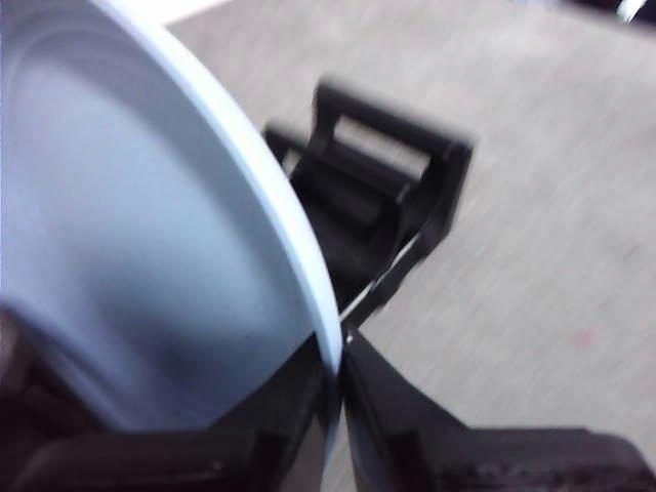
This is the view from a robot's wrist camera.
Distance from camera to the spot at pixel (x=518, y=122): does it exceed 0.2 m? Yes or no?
yes
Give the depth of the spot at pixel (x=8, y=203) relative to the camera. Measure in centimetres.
17.1 cm
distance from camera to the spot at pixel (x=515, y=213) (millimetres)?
343 mm
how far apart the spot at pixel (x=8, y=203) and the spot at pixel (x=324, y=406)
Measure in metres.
0.142 m
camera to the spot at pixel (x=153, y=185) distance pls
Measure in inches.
5.3 in
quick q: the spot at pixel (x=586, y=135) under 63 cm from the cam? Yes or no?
yes
